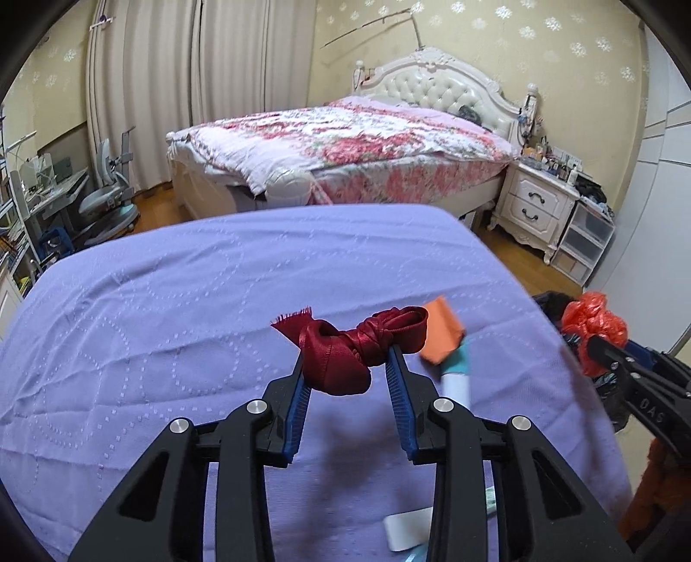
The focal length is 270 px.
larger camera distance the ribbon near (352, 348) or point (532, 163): point (532, 163)
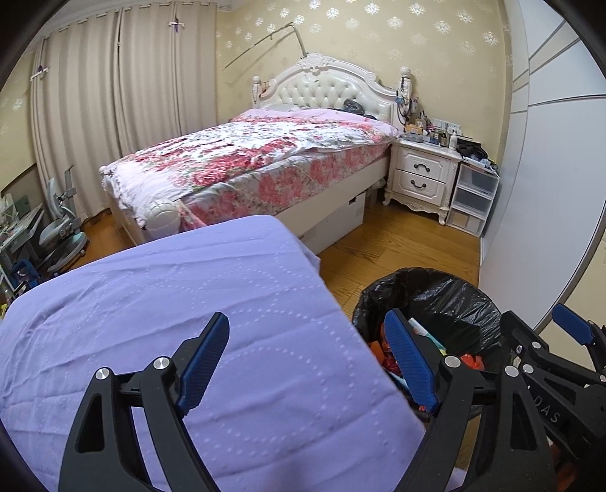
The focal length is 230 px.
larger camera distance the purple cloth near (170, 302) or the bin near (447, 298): bin
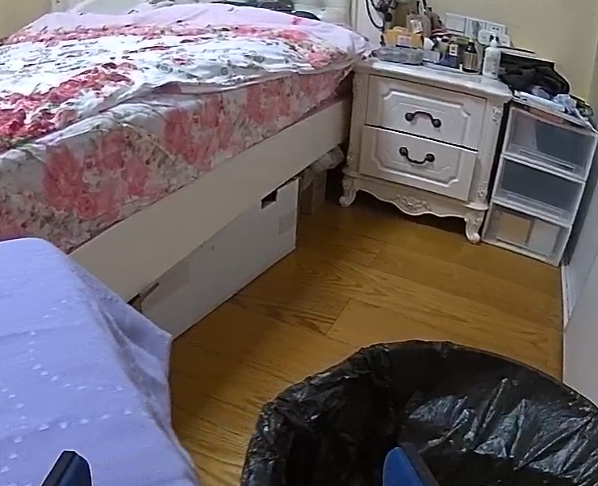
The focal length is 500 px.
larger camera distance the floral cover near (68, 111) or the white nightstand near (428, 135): white nightstand
